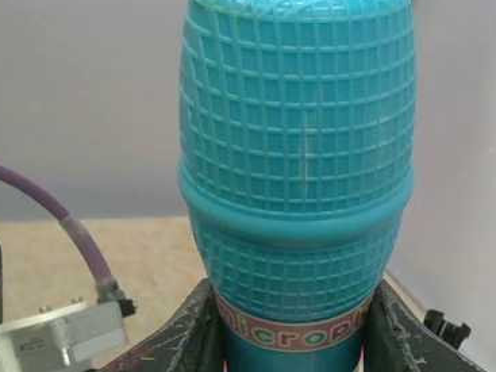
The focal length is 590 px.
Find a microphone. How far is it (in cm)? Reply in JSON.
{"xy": [298, 46], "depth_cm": 8.3}
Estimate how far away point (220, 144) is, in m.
0.092
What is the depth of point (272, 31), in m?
0.082
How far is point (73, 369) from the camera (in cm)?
28.5
